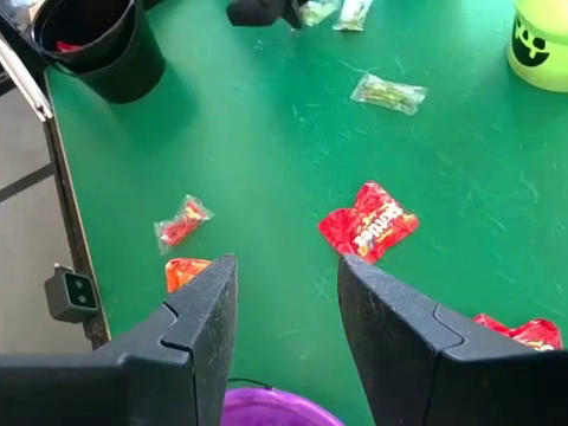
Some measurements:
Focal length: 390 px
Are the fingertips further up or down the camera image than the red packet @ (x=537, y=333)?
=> Up.
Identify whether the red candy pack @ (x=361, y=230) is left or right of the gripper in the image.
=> Right.
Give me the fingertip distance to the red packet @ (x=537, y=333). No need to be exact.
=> About 0.31 meters.
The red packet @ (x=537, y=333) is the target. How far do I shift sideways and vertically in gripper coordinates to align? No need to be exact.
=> 0.22 meters right; 0.15 meters down.
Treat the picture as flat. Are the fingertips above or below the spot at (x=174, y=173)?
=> Below.
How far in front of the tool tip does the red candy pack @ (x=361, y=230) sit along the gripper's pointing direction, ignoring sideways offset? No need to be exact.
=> About 0.26 meters.
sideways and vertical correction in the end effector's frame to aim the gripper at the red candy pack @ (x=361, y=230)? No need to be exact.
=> 0.09 meters right; 0.10 meters down.
